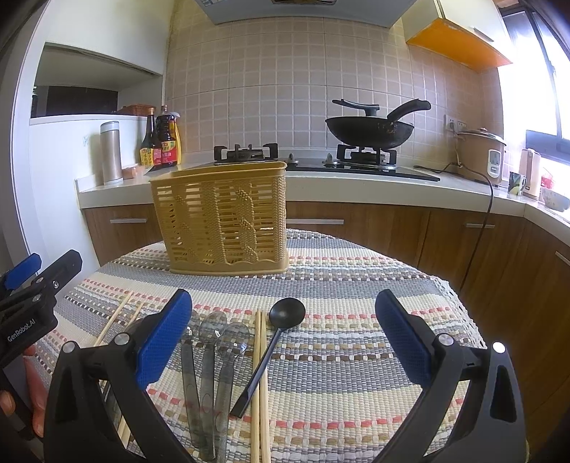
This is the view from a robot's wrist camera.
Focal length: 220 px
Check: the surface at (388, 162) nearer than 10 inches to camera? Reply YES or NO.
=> NO
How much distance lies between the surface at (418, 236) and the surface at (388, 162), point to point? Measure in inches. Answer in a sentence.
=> That's roughly 14.3 inches.
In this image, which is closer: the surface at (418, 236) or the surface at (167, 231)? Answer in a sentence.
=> The closer one is the surface at (167, 231).
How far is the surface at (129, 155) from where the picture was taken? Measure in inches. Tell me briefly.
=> Estimated at 27.9 inches.
